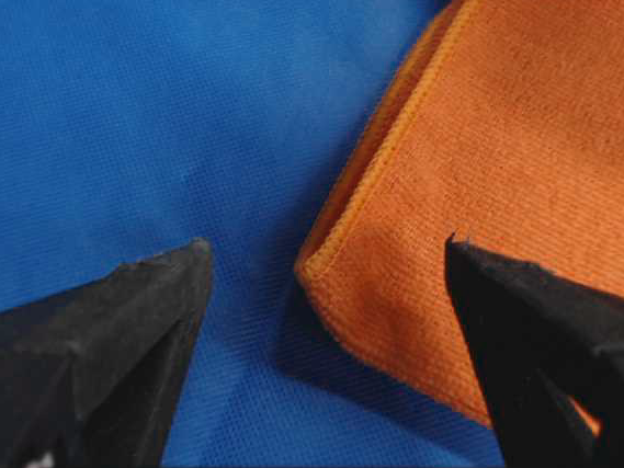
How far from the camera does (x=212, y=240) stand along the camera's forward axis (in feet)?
0.616

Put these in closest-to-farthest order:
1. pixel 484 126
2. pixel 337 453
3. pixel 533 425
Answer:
pixel 533 425 < pixel 337 453 < pixel 484 126

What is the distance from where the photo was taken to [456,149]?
0.199 meters

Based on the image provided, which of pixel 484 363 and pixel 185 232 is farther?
pixel 185 232

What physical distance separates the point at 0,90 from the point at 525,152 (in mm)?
152

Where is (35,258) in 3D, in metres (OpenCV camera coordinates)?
(-0.073, 0.006, 0.183)

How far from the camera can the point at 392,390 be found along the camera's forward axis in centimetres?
17.6

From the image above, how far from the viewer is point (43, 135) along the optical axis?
0.643 feet

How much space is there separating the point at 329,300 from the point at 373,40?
0.087 meters

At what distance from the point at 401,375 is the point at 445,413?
17 mm

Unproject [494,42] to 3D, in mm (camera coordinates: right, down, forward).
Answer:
(55, -58, 212)

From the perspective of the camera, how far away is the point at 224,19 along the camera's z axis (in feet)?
0.699

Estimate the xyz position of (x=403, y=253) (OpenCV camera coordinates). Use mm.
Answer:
(24, 5, 184)

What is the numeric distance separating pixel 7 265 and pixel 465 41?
146 mm

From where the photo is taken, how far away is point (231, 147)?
0.198 metres

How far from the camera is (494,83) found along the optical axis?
20.7 cm

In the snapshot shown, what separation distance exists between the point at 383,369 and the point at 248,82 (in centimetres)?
9.3

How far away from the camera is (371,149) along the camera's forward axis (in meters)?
0.194

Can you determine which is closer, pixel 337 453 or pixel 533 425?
pixel 533 425

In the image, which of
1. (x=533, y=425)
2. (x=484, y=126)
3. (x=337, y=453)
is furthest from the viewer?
(x=484, y=126)

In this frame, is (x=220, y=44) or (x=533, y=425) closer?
(x=533, y=425)

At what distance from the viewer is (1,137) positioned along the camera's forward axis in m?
0.195

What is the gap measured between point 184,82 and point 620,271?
0.436 feet
